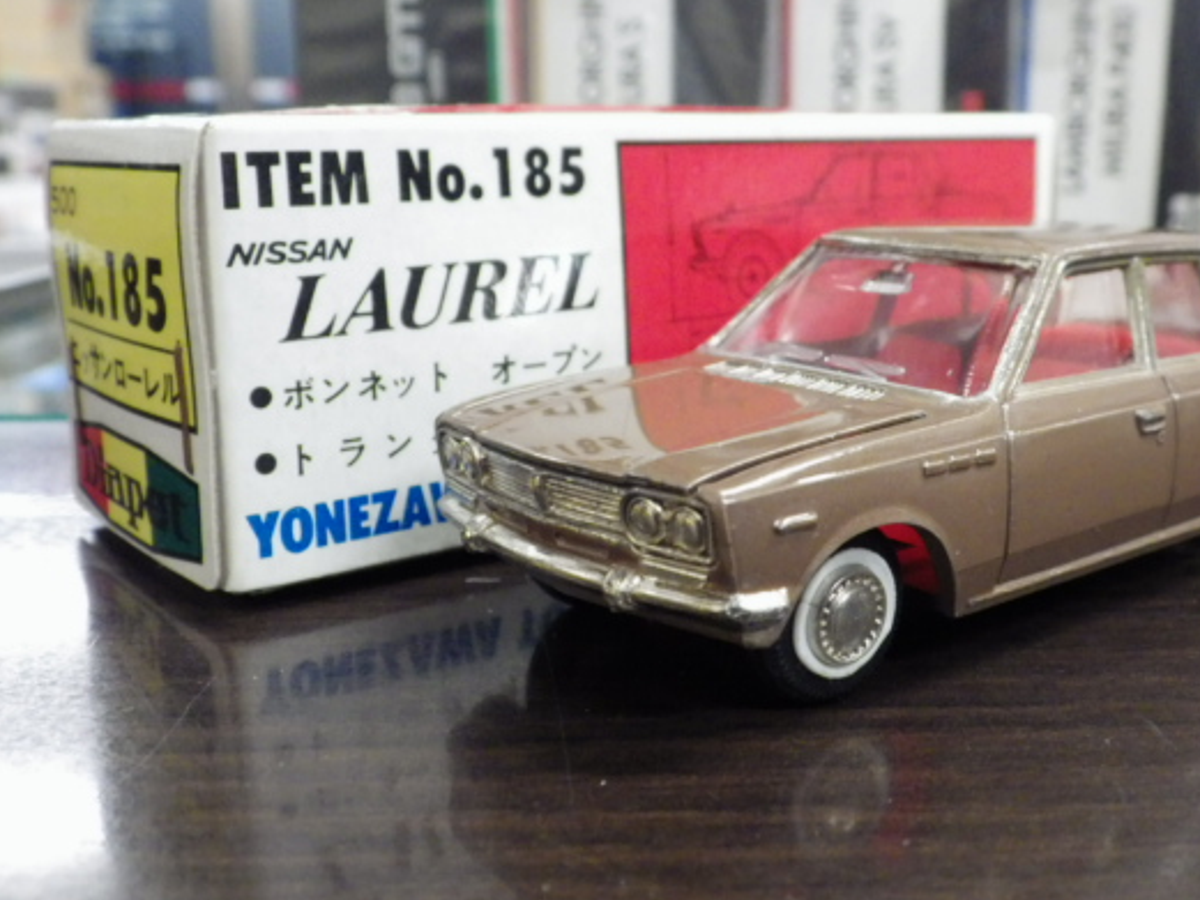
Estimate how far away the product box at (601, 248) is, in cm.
19.0
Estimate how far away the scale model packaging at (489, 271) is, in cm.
19.0
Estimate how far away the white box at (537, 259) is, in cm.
19.0
